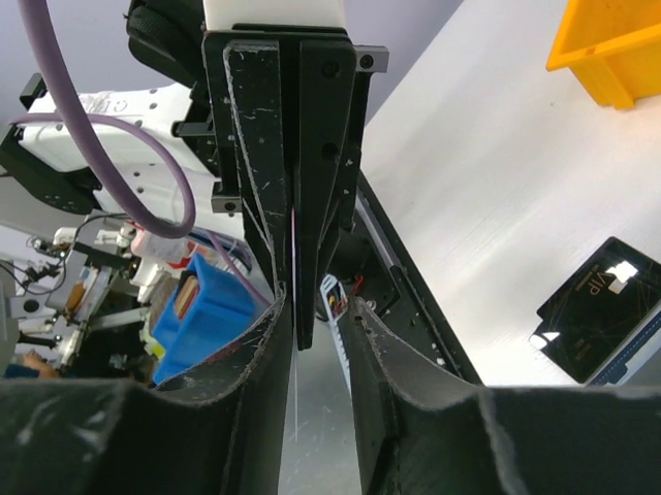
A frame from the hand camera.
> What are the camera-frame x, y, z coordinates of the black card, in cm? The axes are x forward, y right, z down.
(30.0, 21.0, 3.4)
